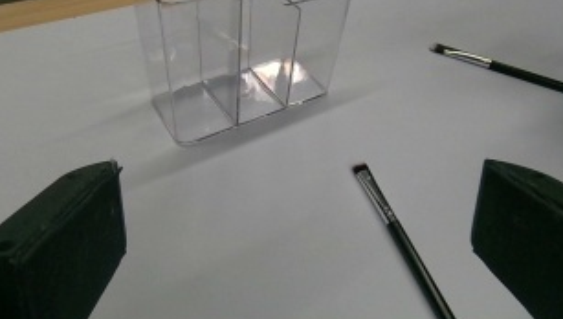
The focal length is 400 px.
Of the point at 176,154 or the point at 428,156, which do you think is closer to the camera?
the point at 176,154

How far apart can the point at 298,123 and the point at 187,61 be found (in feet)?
0.328

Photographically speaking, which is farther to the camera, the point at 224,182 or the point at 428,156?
the point at 428,156

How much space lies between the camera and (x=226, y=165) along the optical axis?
0.841ft

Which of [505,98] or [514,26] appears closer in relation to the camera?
[505,98]

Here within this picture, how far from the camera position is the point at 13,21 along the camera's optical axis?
14.75 inches

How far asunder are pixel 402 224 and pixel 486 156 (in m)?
0.094

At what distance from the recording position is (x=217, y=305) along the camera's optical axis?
0.195m

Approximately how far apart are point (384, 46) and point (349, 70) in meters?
0.056

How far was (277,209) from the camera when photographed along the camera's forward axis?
9.34 inches

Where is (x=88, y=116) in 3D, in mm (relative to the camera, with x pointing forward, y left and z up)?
(273, 137, 31)

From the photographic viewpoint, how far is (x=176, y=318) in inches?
7.43

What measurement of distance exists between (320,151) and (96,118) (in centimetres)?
15.9

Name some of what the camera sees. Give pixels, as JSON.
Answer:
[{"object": "clear plastic organiser", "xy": [239, 33]}]

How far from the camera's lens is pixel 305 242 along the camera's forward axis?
22.5cm

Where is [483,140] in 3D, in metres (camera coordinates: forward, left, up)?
(0.297, -0.146, 0.014)

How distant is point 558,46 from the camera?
1.314 ft

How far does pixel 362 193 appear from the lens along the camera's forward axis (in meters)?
0.253
